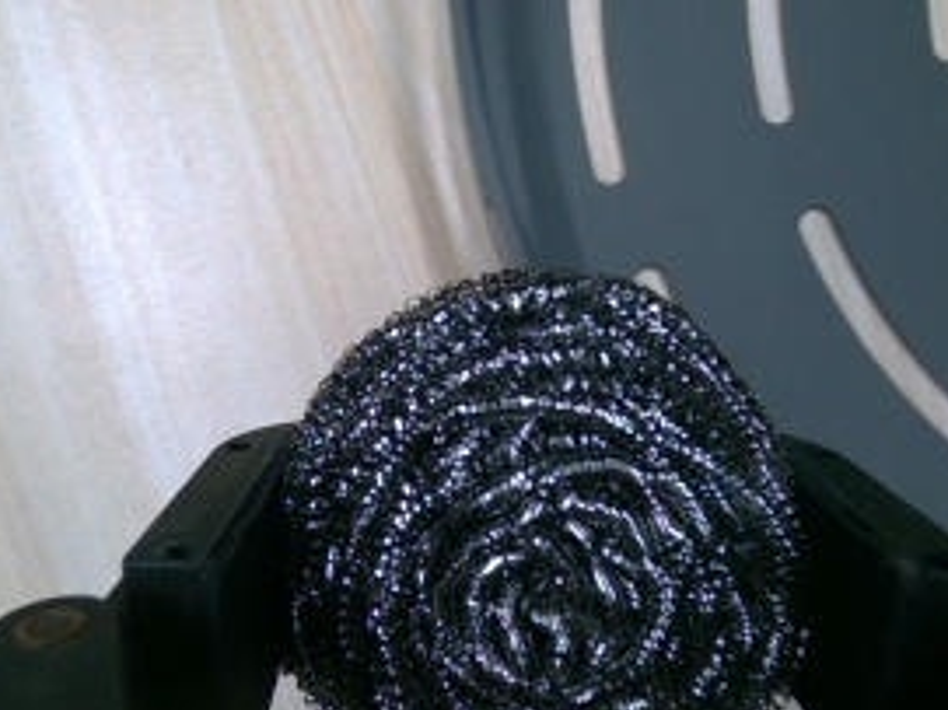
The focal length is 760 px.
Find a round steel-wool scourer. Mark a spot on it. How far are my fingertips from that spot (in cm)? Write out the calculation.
Where the fingertips would meet: pixel (503, 463), depth ≈ 11.2 cm
Round steel-wool scourer: pixel (550, 638), depth ≈ 7.2 cm
Ahead = object depth − fingertip depth = 7.2 − 11.2 = -4.0 cm
Right of the fingertips ≈ 0.1 cm
Down from the fingertips ≈ 1.4 cm
Total distance = √(ahead² + right² + down²) = √((-4.0)² + 0.1² + 1.4²) = 4.2 cm
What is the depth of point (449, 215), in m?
0.178
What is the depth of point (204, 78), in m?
0.177
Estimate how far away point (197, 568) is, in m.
0.067
